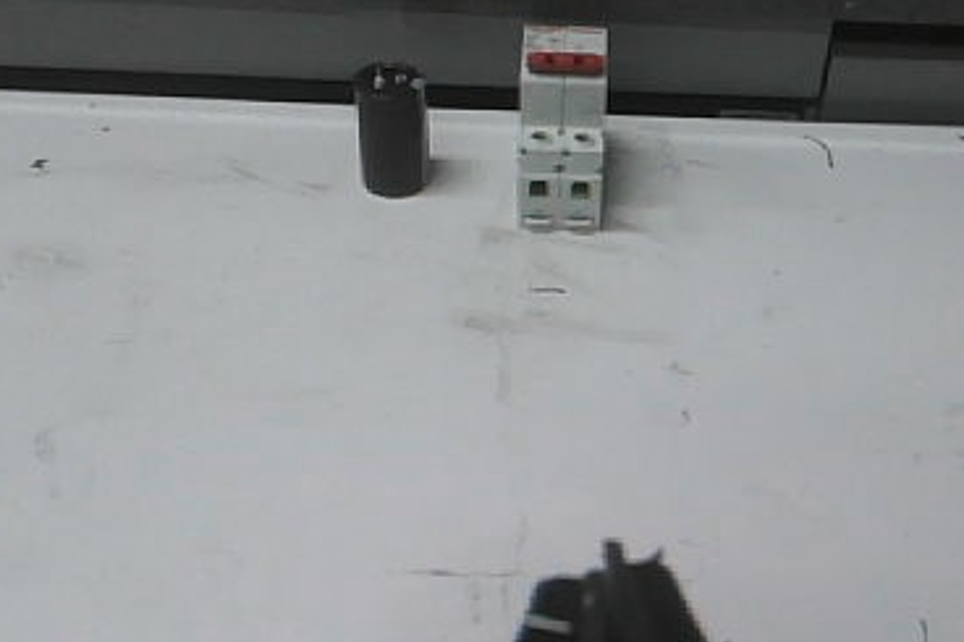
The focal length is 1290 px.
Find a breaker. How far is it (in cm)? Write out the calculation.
Location: (561, 58)
Edges: (563, 27), (563, 226)
Size in pixels = 226 - 27 = 199 px
Real size ≈ 8.3 cm
Depth = focal length · real size / size in pixels = 1290 · 8.3 / 199 = 53.8 cm
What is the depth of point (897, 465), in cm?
45.5
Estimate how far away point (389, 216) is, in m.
0.555
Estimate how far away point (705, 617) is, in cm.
40.3
